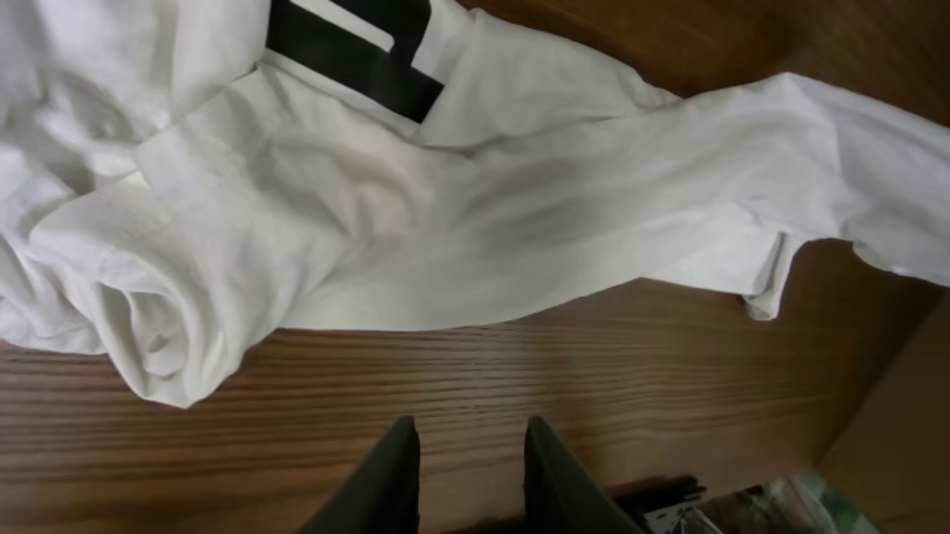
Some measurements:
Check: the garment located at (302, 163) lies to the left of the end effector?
Yes.
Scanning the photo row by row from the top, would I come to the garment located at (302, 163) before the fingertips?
Yes.
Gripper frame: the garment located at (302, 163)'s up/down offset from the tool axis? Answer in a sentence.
From the hand camera's perspective, the garment located at (302, 163) is offset from the gripper centerline by 2.5 cm up.
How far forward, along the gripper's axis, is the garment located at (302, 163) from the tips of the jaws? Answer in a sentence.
The fingertips would draw even with the garment located at (302, 163) after a forward move of 12.1 cm.
